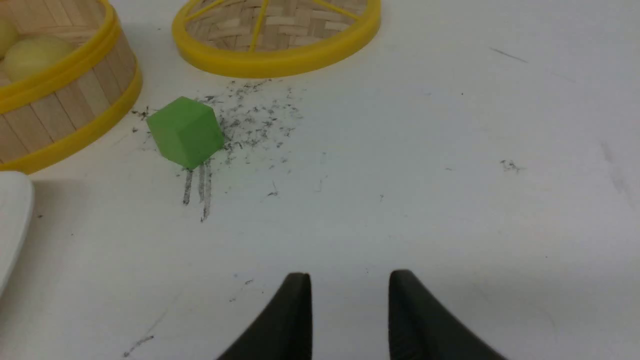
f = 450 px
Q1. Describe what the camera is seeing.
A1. A green block sits on a scuffed white surface near two round woven containers with yellow rims, with part of a white object at the left and two dark gripper fingers at the bottom.

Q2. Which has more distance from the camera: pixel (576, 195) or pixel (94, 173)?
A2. pixel (94, 173)

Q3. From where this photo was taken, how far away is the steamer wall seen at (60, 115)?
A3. 0.301m

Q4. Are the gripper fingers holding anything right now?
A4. No, the gripper fingers are empty.

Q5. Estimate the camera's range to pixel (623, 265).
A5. 0.222m

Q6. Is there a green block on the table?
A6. Yes, there is.

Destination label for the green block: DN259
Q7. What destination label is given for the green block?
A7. DN259

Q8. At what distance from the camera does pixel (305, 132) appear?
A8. 0.315m

